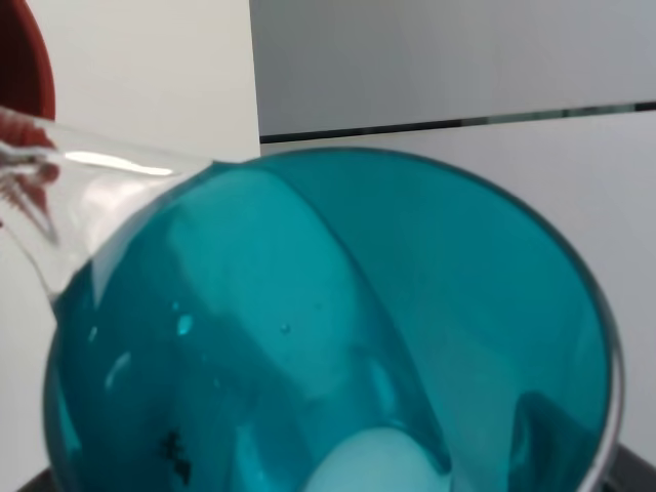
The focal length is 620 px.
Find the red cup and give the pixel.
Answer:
(23, 72)

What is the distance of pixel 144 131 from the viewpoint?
0.30 m

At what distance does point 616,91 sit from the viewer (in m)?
0.36

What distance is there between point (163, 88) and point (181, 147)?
3.0 cm

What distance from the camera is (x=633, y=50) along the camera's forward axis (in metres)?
0.35

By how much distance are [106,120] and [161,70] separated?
0.04 meters

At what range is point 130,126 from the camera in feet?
0.98

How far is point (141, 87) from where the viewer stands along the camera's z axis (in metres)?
0.30

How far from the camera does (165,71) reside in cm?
31.2

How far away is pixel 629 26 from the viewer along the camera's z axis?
1.156 feet

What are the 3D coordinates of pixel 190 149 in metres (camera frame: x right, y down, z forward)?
(-0.073, -0.052, 0.329)

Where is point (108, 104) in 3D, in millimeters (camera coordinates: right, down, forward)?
(-101, -65, 287)

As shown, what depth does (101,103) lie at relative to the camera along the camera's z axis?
284 mm
